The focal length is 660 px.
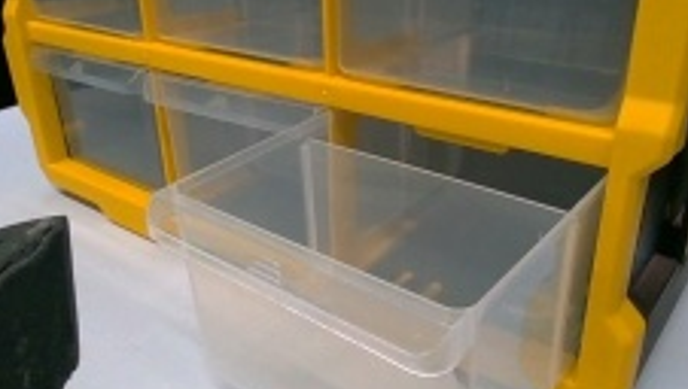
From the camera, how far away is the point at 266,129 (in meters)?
0.297

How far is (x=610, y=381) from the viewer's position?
239 mm

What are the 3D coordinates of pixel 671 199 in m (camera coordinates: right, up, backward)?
(0.128, -0.002, -0.262)

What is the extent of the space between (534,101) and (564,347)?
0.088 meters

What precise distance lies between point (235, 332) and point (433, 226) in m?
0.080

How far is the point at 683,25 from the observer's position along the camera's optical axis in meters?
0.186

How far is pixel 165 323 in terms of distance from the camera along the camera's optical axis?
0.324 metres

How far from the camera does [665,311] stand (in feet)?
0.913

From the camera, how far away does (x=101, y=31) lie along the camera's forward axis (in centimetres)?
37.1

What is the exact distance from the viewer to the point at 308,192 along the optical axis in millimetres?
278

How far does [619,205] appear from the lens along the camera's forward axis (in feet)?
0.698

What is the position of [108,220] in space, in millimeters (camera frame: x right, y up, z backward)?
(-151, -17, -422)

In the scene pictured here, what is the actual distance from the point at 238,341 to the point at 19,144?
41.1cm

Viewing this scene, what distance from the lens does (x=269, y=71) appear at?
0.293 metres

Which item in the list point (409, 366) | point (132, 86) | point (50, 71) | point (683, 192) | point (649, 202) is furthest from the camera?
point (50, 71)

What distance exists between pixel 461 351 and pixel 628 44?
0.366 ft

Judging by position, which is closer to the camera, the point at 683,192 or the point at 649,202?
the point at 649,202

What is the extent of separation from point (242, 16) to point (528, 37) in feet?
0.447

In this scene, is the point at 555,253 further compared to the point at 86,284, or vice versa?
the point at 86,284

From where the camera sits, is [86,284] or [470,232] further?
[86,284]

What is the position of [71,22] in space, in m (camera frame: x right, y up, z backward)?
(-0.162, 0.102, -0.388)

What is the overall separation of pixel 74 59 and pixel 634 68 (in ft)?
1.025

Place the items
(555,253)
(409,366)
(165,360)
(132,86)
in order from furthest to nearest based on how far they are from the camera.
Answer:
(132,86) > (165,360) > (555,253) > (409,366)
